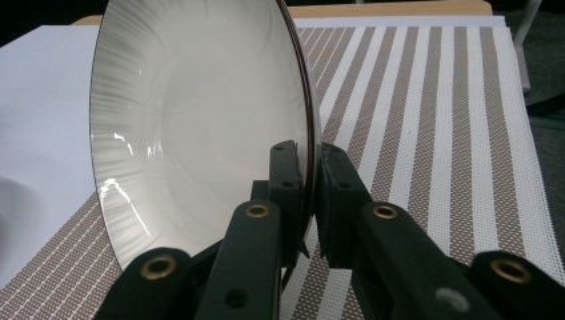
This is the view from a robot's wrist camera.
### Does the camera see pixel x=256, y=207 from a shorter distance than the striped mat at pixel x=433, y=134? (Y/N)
Y

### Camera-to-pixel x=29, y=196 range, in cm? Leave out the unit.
24.1

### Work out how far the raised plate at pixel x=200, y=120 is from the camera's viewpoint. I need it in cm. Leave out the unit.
16.7

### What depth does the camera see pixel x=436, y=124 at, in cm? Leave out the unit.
20.8

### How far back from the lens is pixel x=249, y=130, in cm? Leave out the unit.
14.5

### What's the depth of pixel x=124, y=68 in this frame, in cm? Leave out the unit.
17.6

